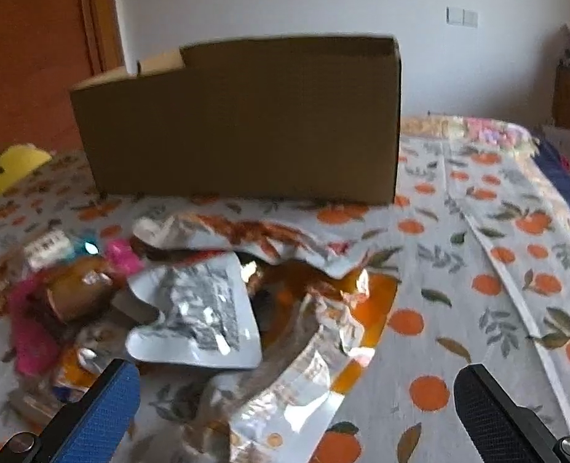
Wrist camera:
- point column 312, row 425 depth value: 5.8 inches
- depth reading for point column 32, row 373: 7.0 inches
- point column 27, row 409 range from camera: 6.2 inches
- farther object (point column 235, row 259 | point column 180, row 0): point column 180, row 0
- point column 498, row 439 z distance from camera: 2.8 inches
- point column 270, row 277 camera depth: 8.5 inches
